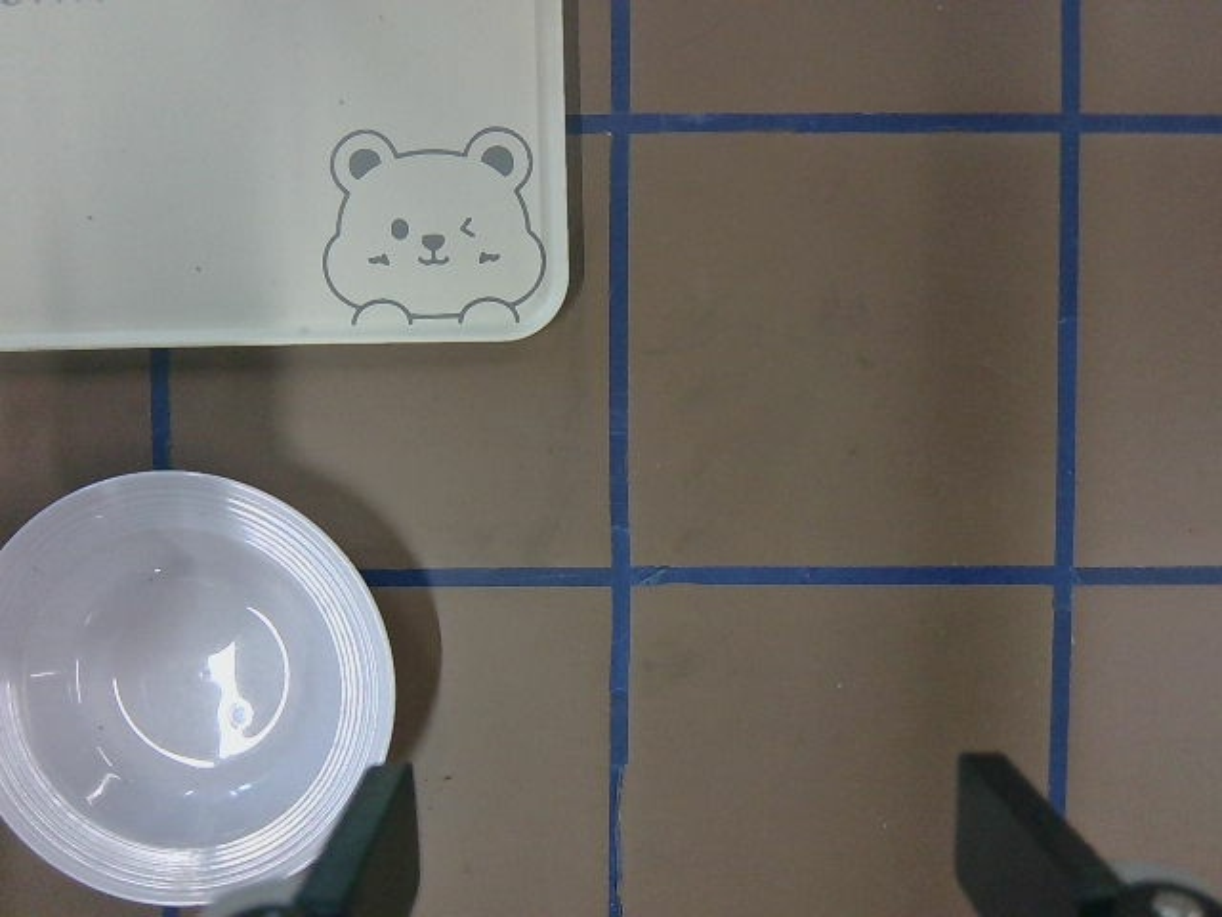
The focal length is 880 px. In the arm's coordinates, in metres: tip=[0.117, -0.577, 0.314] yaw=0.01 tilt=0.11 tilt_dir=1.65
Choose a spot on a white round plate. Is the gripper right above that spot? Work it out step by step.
White round plate: at (197, 669)
Going straight down, the gripper lands at: (645, 575)
Gap right in the picture ~ -0.240 m
Gap up in the picture ~ -0.046 m
Picture right, in the arm's axes = (cos(yaw), sin(yaw)) = (cos(0.01), sin(0.01)) = (1.000, 0.010)
Picture up, in the arm's axes = (-sin(yaw), cos(yaw)) = (-0.010, 1.000)
Move = gap right * picture right + gap up * picture up = -0.240 * (1.000, 0.010) + (-0.046) * (-0.010, 1.000) = (-0.240, -0.048) m
Goal = tip + move = (0.117, -0.577) + (-0.240, -0.048) = (-0.123, -0.625) m
Distance to move = sqrt((-0.240)**2 + (-0.048)**2) = 0.245 m
Lined up (within 0.02 m)? 0.245 >= 0.02, so no
